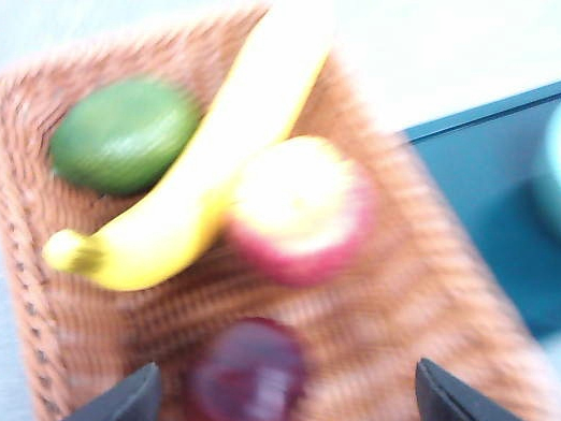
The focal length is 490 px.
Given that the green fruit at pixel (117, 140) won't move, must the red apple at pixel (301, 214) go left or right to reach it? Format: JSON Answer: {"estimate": "left"}
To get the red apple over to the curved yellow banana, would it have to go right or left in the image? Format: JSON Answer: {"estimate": "left"}
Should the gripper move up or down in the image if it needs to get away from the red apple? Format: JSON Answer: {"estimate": "down"}
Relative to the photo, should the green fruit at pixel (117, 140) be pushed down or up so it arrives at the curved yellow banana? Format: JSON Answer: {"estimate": "down"}
